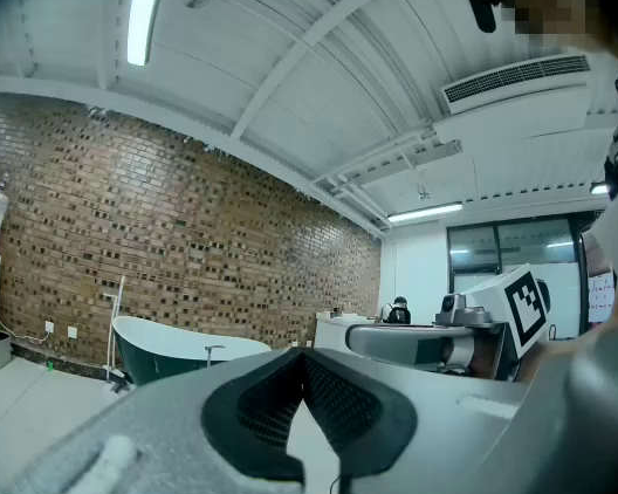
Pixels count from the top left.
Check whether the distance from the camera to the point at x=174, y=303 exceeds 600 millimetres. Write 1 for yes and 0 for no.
1

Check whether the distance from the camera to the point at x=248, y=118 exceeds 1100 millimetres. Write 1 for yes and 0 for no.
1

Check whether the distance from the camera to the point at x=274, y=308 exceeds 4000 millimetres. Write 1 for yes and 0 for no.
0

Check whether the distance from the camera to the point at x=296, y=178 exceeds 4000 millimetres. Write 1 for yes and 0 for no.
0

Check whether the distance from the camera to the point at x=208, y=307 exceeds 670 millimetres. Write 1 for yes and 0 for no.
1

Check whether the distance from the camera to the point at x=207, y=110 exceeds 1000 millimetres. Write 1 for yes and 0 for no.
1

